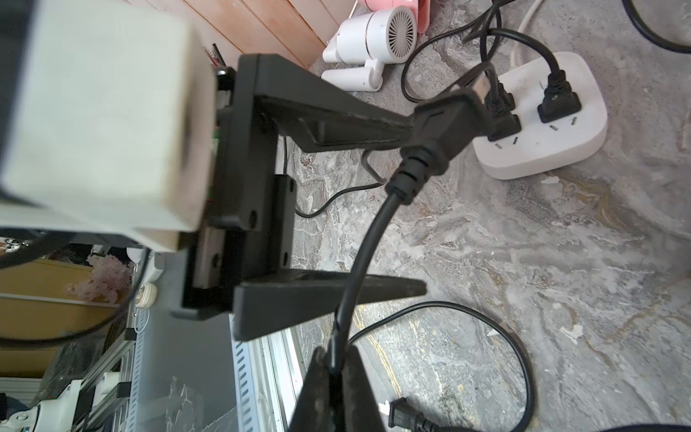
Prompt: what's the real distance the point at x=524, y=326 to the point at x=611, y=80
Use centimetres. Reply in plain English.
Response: Taking depth into account, the point at x=524, y=326 and the point at x=611, y=80 are 21.2 centimetres apart.

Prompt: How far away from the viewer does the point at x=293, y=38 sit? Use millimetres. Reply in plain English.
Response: The distance from the camera to the point at x=293, y=38 is 598 millimetres.

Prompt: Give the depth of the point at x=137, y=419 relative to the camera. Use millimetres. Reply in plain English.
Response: Measured from the camera, the point at x=137, y=419 is 581 millimetres away.

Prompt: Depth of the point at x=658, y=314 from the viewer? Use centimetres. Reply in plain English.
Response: Measured from the camera, the point at x=658, y=314 is 19.4 centimetres away.

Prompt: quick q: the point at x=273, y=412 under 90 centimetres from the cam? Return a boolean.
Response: True

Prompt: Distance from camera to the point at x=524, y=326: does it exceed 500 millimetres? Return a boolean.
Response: False

